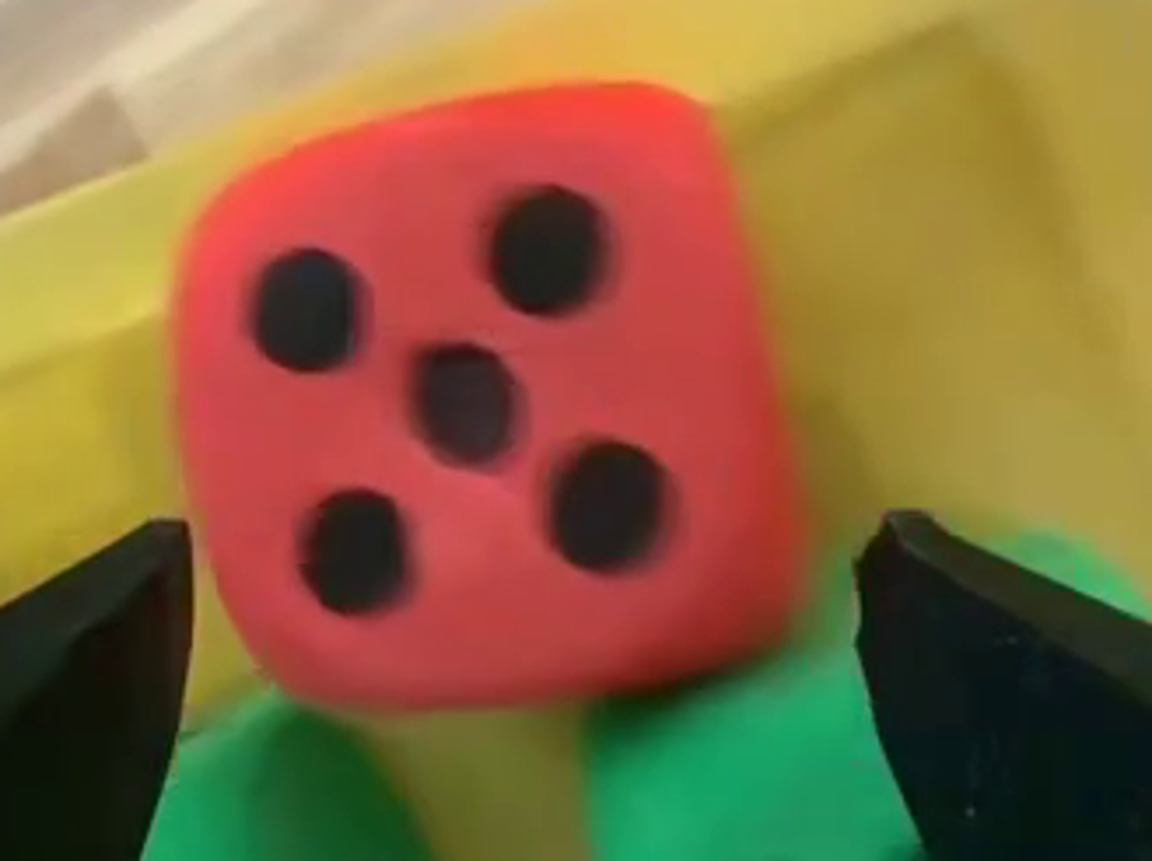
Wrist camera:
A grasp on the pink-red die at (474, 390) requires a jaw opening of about 0.080 meters.
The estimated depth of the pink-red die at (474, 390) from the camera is 0.149 meters.
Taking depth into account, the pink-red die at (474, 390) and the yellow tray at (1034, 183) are 0.123 meters apart.
